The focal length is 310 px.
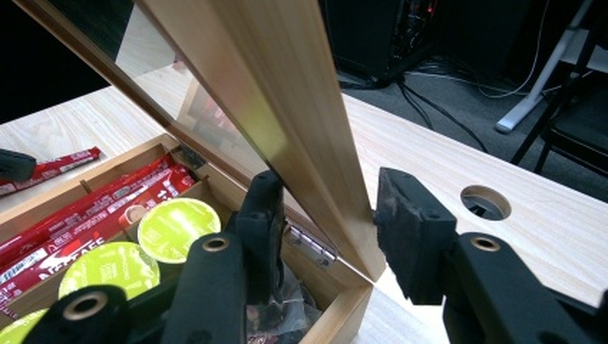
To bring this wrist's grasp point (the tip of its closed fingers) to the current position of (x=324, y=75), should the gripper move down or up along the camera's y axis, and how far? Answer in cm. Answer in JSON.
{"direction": "up", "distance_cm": 2.5}

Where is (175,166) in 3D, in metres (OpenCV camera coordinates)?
(-0.107, -0.004, 0.260)

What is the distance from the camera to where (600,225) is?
0.312 metres

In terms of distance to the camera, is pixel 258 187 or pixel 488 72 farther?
pixel 488 72

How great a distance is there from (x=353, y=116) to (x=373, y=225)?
0.340m

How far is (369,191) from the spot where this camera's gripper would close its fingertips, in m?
0.239

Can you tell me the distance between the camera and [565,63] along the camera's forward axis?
1.538m

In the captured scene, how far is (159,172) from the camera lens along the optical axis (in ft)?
0.840

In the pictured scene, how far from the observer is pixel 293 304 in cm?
18.8

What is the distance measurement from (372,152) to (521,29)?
1.449 metres

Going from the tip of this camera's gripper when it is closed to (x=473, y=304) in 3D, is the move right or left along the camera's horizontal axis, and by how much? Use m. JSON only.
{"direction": "right", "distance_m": 0.023}

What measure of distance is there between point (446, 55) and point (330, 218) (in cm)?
236.8

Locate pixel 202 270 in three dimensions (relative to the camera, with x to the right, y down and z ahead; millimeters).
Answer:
(-19, 19, 60)

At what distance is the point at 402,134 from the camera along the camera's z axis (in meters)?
0.422

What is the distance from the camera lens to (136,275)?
19.3 cm

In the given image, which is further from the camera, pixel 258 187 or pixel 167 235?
pixel 167 235

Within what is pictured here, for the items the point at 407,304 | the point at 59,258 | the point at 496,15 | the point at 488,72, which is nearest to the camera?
the point at 59,258

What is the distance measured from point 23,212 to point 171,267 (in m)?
0.123

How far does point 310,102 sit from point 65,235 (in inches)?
9.22

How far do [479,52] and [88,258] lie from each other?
191.7 centimetres

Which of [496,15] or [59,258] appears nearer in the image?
[59,258]

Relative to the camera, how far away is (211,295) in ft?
0.175

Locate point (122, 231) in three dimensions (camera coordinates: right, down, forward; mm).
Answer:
(-124, 41, 212)

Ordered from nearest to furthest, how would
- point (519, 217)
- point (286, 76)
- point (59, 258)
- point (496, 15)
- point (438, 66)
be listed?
point (286, 76), point (59, 258), point (519, 217), point (496, 15), point (438, 66)

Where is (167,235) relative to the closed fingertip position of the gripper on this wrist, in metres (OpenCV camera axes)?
(-0.100, 0.036, 0.095)

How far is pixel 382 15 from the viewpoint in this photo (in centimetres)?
152.0

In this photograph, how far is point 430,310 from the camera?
24.8 centimetres
